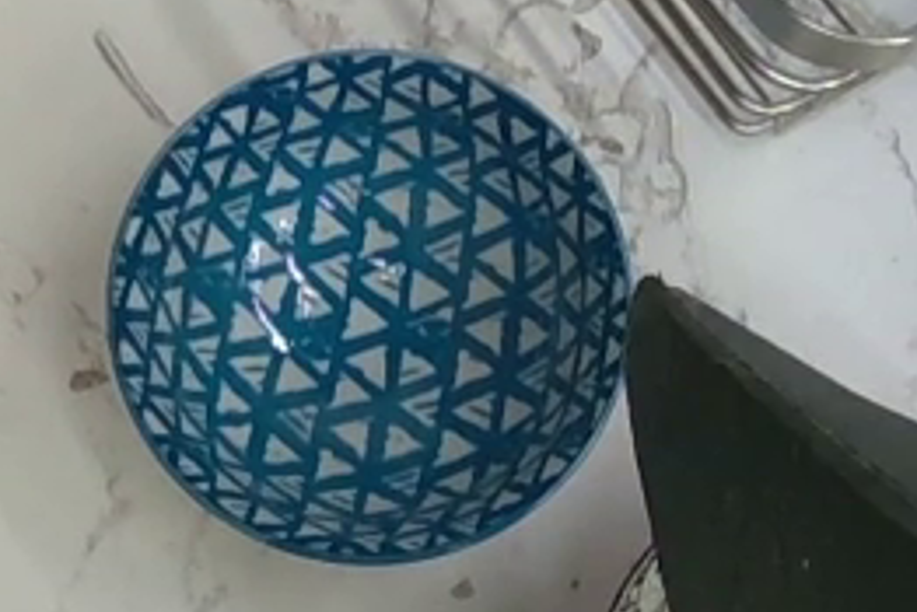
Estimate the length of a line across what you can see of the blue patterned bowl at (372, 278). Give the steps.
Physical span ≈ 11.6 cm
Edges: (369, 54), (369, 561)
Span in the image = 561 − 54 = 507 px
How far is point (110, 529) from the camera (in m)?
0.351
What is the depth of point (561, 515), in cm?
34.2
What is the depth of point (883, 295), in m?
0.352
